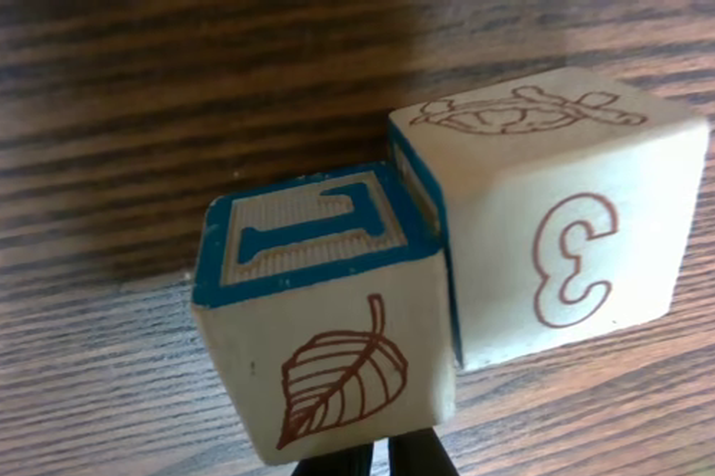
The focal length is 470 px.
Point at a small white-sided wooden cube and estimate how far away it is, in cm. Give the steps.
Location: (547, 158)
Opposite edges: (446, 237), (702, 165)
Span in pixels = sqrt((702 - 446)^2 + (237 - 165)^2) = 266 px
Real span: about 3.1 cm
Distance from the camera = focal length * real span / span in pixels = 470 * 3.1 / 266 = 5.5 cm
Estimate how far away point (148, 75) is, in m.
0.065
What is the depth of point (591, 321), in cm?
6.4
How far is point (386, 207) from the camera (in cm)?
6.4
